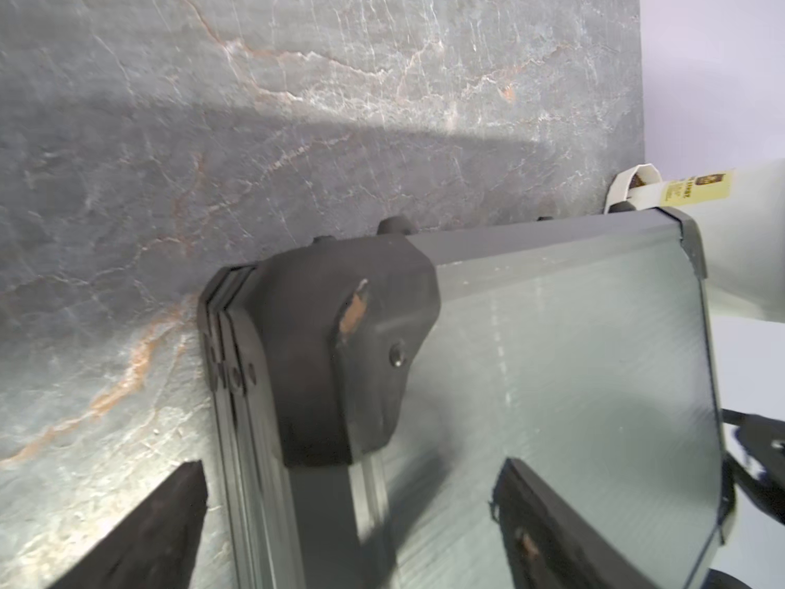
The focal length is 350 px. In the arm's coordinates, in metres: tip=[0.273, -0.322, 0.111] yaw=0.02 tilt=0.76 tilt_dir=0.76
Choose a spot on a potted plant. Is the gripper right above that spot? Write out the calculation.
Potted plant: at (756, 223)
Where the gripper would land: (343, 480)
Offset right in the picture: about 0.406 m
Offset up in the picture: about 0.100 m
Picture right, in the arm's axes = (cos(yaw), sin(yaw)) = (cos(0.02), sin(0.02)) = (1.000, 0.020)
Picture up, in the arm's axes = (-sin(yaw), cos(yaw)) = (-0.020, 1.000)
Move = offset right * picture right + offset up * picture up = 0.406 * (1.000, 0.020) + 0.100 * (-0.020, 1.000) = (0.404, 0.108) m
Target = tip + move = (0.273, -0.322) + (0.404, 0.108) = (0.677, -0.214) m
Length of the move = sqrt(0.404^2 + 0.108^2) = 0.418 m
Lined up (within 0.02 m)? 0.418 >= 0.02, so no
